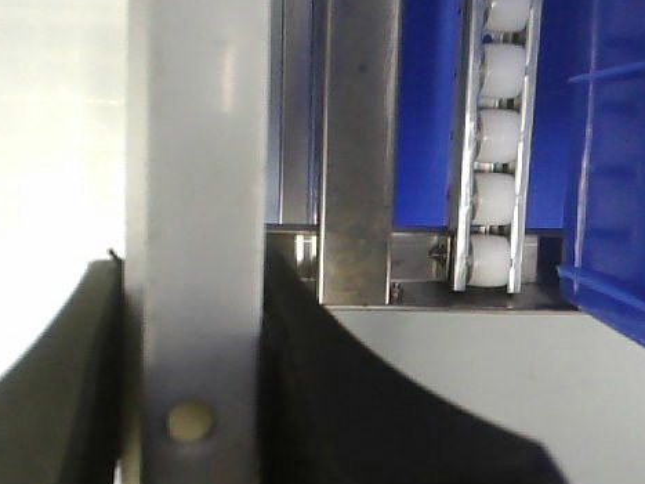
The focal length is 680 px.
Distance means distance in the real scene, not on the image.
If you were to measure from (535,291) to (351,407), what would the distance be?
0.339 metres

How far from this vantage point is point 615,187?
1.067ft

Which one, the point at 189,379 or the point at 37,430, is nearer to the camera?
the point at 37,430

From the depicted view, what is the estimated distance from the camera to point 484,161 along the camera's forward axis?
1.209 ft

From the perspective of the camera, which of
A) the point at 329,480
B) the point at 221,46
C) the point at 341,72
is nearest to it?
the point at 329,480

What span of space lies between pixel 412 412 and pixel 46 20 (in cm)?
27.1

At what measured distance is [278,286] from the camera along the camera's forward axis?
106mm

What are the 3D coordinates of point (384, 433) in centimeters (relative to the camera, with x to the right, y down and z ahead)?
(0.6, 1.9, 6.8)

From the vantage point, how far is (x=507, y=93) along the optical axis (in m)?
0.363

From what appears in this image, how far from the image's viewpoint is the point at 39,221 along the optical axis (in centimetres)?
29.6

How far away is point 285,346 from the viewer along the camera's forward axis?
0.089m

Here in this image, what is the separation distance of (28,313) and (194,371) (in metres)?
0.232

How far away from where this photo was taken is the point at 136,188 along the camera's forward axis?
0.096m

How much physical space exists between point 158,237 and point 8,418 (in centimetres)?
3.0

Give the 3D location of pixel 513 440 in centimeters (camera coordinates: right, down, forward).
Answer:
(1.9, 1.9, 6.8)

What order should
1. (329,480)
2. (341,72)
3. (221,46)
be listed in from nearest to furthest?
(329,480) < (221,46) < (341,72)

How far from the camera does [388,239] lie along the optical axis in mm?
356

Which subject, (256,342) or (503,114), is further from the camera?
(503,114)

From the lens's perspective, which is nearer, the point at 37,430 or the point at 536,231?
the point at 37,430

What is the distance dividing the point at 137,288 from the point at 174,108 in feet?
0.086

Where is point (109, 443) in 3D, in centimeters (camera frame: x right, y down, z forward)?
(-2.7, 2.6, 8.8)

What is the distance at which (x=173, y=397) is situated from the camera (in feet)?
0.312

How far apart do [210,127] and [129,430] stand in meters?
0.044
